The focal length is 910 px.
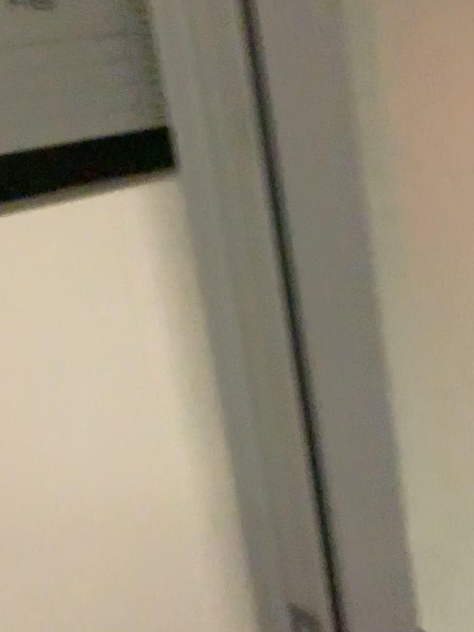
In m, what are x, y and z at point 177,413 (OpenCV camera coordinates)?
(-0.05, 0.07, 0.69)

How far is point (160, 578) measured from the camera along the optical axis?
0.71 meters

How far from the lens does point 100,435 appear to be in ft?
2.19

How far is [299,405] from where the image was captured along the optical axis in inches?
23.4

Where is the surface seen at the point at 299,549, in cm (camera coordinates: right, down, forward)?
(4, 16, 63)

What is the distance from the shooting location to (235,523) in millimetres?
693

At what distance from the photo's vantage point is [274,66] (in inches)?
20.9

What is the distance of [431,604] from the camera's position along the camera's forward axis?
0.92 metres

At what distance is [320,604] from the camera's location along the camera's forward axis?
63cm

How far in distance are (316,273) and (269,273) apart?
0.10ft

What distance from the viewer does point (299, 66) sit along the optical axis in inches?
20.9

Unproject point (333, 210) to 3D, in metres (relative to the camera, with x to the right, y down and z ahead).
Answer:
(0.06, -0.07, 0.56)

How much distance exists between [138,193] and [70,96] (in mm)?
88

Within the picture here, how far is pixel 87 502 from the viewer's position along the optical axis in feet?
2.21
